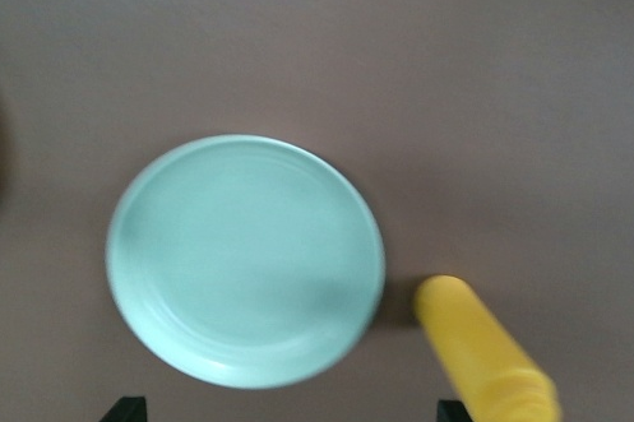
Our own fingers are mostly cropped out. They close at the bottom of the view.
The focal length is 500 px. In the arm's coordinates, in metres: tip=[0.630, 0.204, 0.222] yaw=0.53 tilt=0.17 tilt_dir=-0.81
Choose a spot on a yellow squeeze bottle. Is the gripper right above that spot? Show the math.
Yellow squeeze bottle: pixel (486, 363)
Going straight down, the gripper lands at: (300, 228)
Gap right in the picture: about 0.107 m
Gap up in the picture: about -0.052 m
Picture right, in the arm's axes = (cos(yaw), sin(yaw)) = (cos(0.53), sin(0.53)) = (0.863, 0.506)
Picture up, in the arm's axes = (-sin(yaw), cos(yaw)) = (-0.506, 0.863)
Move = gap right * picture right + gap up * picture up = 0.107 * (0.863, 0.506) + (-0.052) * (-0.506, 0.863) = (0.119, 0.009) m
Goal = tip + move = (0.630, 0.204) + (0.119, 0.009) = (0.749, 0.213) m
Distance to move = sqrt(0.119^2 + 0.009^2) = 0.119 m
Lined up (within 0.02 m)? 0.119 >= 0.02, so no
